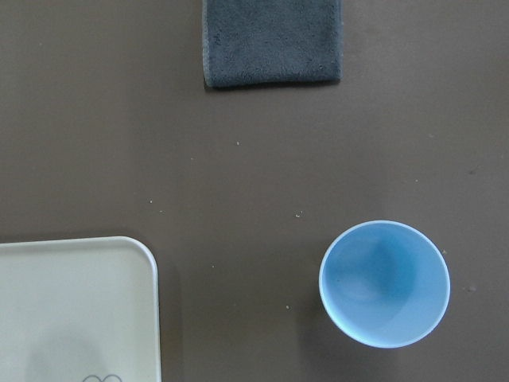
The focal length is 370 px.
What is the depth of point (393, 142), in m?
0.313
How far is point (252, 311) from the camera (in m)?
0.316
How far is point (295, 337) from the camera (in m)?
0.309
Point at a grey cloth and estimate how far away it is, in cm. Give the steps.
Position in the image: (258, 41)
Endpoints: (203, 43), (341, 43)
Apparent size = 341 - 203 = 138 px
Physical size ~ 12.2 cm
Distance from the camera = focal length * physical size / apparent size = 370 * 12.2 / 138 = 32.7 cm
